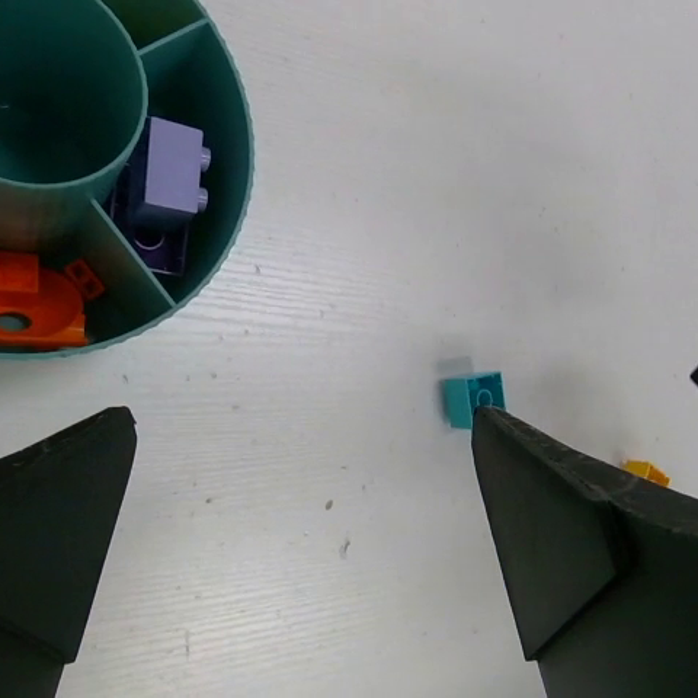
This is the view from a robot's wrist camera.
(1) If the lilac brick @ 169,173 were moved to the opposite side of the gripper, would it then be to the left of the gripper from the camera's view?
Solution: No
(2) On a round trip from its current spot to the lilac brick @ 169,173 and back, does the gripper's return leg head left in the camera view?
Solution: No
